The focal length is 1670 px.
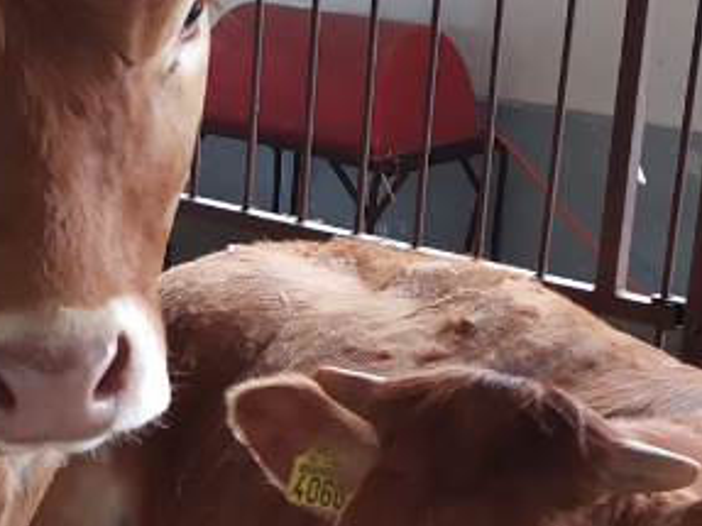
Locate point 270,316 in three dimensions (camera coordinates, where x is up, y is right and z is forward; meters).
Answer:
(-0.10, -0.15, 3.03)

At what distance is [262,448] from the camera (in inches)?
80.8

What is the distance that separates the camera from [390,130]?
21.7 ft

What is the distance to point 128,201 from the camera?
1523mm

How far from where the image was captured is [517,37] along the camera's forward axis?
7702 mm

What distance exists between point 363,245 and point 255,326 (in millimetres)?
454

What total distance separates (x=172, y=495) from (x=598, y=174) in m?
4.81

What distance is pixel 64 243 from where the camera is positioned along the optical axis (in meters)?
1.44

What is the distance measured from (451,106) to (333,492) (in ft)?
16.6

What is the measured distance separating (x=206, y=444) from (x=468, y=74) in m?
4.65

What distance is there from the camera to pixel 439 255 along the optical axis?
11.4ft

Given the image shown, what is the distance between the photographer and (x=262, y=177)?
347 inches

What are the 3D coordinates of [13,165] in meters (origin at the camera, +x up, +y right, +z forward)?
(0.09, -0.29, 1.43)

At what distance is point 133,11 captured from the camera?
1.47 meters

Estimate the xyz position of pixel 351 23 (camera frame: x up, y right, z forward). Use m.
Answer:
(0.97, -0.01, 6.86)

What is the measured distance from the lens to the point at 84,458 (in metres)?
3.08
